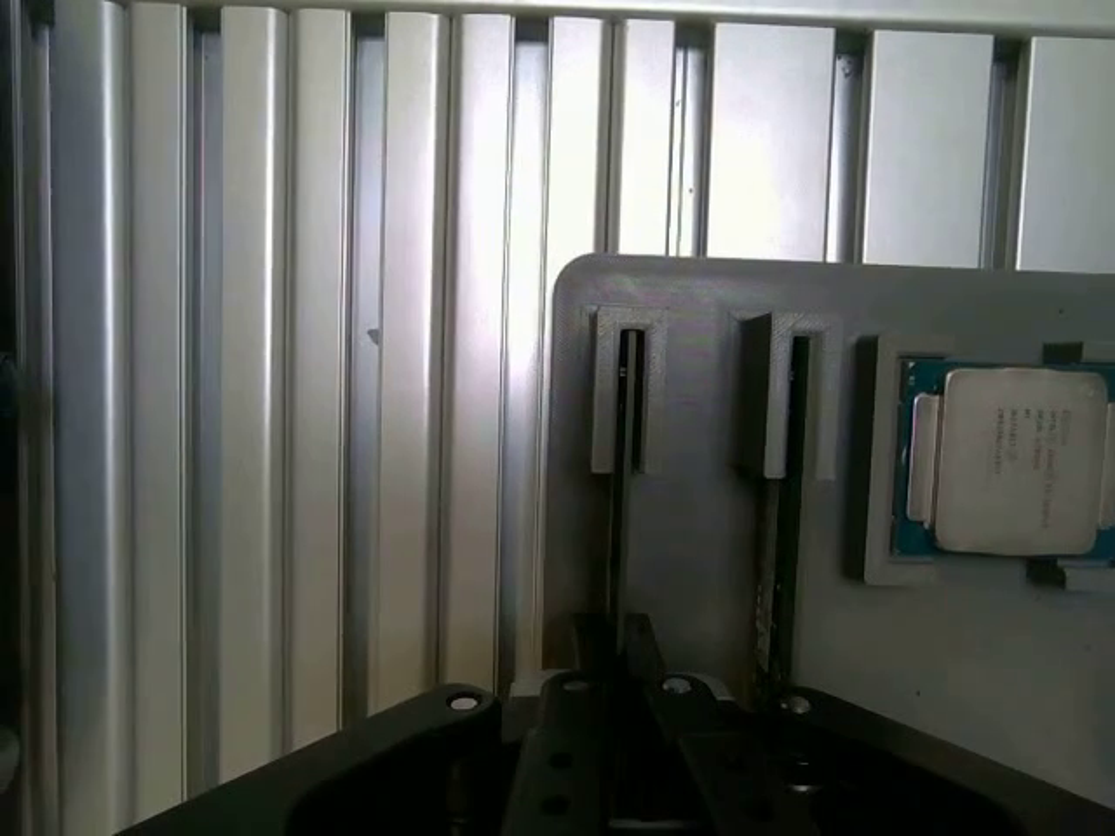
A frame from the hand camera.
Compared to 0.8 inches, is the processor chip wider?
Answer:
yes
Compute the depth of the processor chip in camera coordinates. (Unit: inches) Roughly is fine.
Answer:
6 inches
